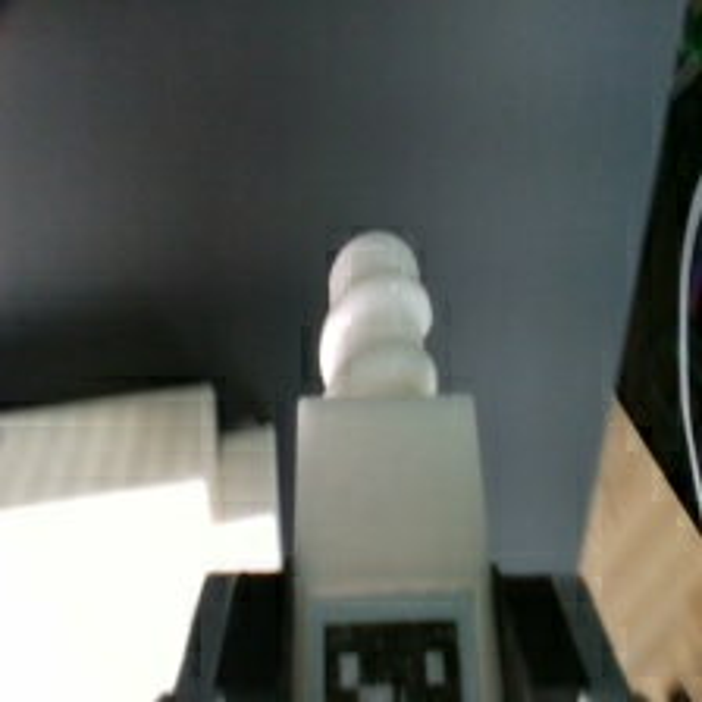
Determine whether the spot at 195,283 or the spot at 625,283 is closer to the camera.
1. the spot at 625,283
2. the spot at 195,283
2. the spot at 195,283
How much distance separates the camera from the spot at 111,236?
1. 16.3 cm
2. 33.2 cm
1. 16.3 cm
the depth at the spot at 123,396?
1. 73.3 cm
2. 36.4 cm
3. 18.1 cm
3. 18.1 cm
